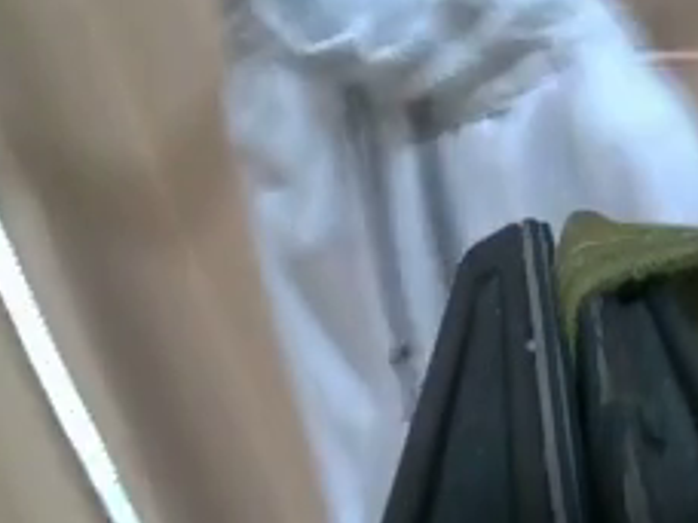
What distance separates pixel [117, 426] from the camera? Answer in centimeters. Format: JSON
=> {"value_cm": 73.2}
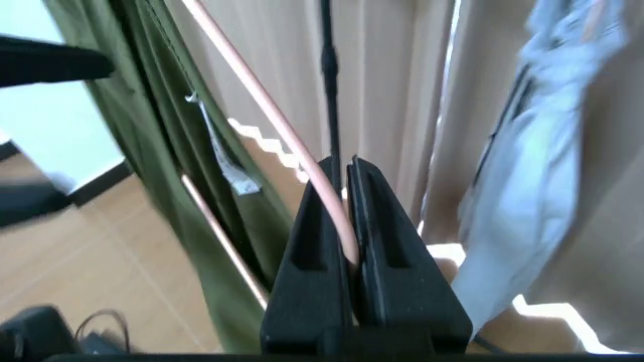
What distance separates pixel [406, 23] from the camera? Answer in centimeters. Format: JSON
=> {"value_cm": 64.5}
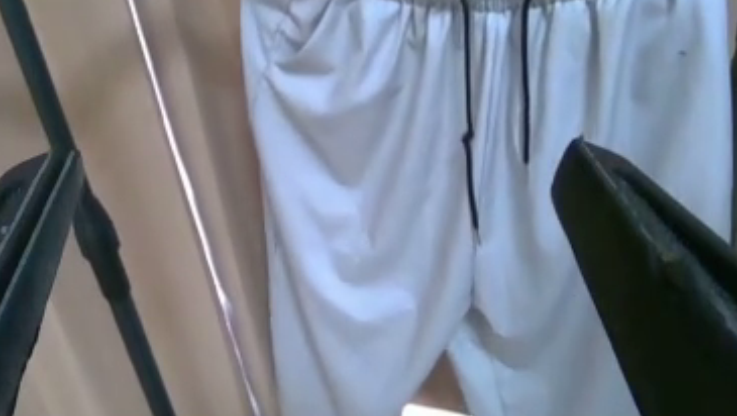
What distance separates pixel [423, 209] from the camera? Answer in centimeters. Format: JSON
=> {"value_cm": 59.2}
